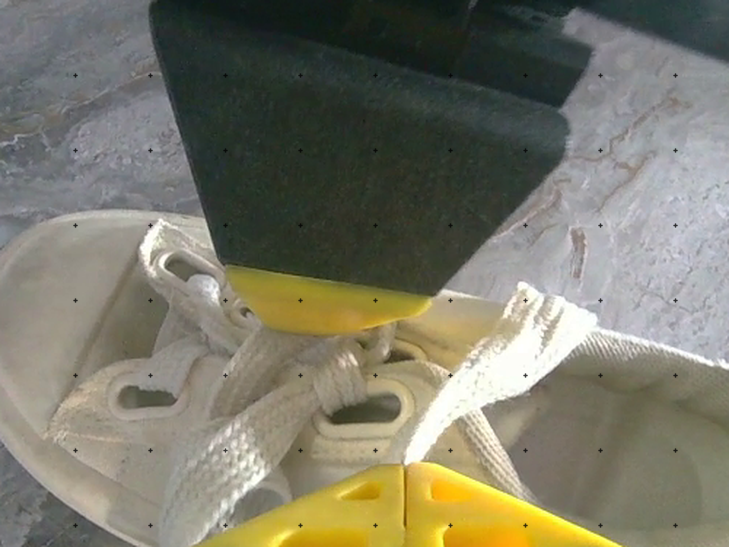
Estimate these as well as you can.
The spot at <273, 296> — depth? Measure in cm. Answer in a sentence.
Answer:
The photo places the spot at <273, 296> at a depth of 9cm.
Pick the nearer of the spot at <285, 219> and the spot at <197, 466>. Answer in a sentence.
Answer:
Of the spot at <285, 219> and the spot at <197, 466>, the shallower in depth is the spot at <285, 219>.
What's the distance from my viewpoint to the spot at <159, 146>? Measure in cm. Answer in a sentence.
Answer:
The estimated depth of the spot at <159, 146> from the camera is 26cm.
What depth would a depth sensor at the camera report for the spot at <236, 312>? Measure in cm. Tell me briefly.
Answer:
The depth of the spot at <236, 312> is 15cm.
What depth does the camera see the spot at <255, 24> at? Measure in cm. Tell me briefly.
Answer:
The spot at <255, 24> appears at a camera distance of 7cm.
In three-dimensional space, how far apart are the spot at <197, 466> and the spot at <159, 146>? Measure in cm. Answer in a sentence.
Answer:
The segment joining the spot at <197, 466> and the spot at <159, 146> has a length of 18cm.
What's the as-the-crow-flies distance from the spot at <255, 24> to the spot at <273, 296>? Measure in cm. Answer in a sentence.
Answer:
The vector from the spot at <255, 24> to the spot at <273, 296> has a length of 4cm.
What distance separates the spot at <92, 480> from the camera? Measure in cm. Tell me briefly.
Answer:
The spot at <92, 480> lies at roughly 15cm from the camera.
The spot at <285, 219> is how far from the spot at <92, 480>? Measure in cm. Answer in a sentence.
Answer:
Going straight from the spot at <92, 480> to the spot at <285, 219> covers 11cm.
